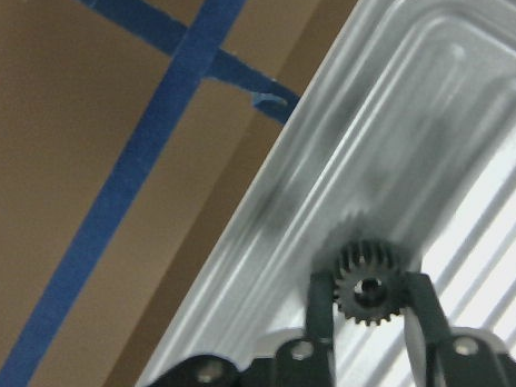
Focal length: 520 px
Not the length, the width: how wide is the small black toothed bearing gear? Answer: Probably around 0.8 inches.
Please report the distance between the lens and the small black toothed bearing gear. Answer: Close to 5.9 inches.
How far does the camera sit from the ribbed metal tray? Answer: Estimated at 5.9 inches.
